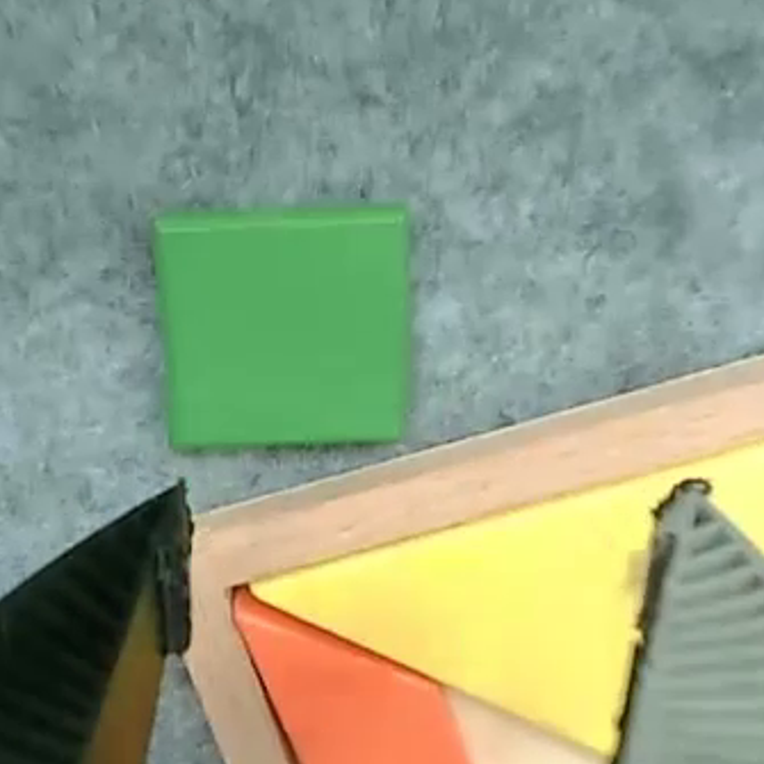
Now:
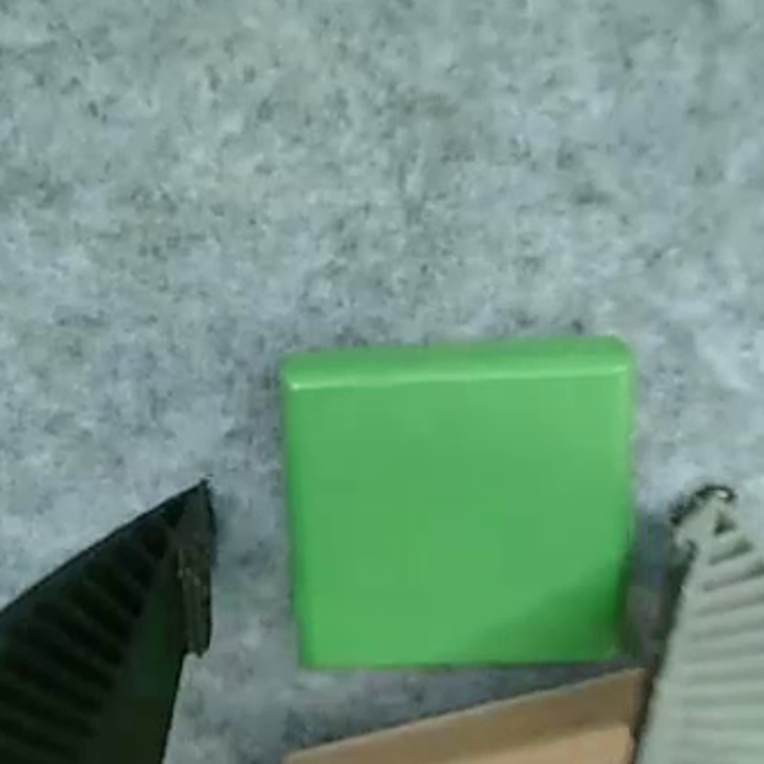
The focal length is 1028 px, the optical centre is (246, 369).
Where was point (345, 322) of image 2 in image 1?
[193, 190]
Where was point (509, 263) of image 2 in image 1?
[314, 148]
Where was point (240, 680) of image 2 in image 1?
[119, 470]
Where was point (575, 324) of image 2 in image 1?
[361, 193]
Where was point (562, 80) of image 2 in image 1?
[346, 16]
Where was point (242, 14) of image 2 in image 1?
out of view
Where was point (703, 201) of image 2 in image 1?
[447, 104]
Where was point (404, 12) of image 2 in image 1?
out of view
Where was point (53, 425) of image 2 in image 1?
out of view
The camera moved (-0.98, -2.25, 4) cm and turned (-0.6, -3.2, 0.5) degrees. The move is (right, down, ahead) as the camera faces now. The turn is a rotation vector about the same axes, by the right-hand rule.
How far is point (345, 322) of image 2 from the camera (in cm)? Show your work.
Match in image 1: (193, 190)
Lens distortion: small
With the camera's turn undone = (193, 190) rotated by (0.6, 3.2, -0.5) degrees = (249, 179)
Shift in y = 179 - 322 = -143 px
Pixels from centre = 179 - 369 = -190 px
Depth = (focal length * move down - pixels from centre * move ahead) / shift = (1028 * (-2.25) - (-190) * 4) / (-143) = (-2313 - (-760)) / (-143) = -1553 / (-143) = 10.9 cm
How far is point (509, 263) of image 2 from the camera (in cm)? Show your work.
Match in image 1: (314, 148)
Lens distortion: small
With the camera's turn undone = (314, 148) rotated by (0.6, 3.2, -0.5) degrees = (370, 135)
Shift in x = 370 - 509 = -139 px
Pixels from centre = 370 - 246 = 124 px
Depth = (focal length * move right - pixels from centre * move ahead) / shift = (1028 * (-0.98) - 124 * 4) / (-139) = (-1007.44 - 496) / (-139) = -1503.44 / (-139) = 10.8 cm
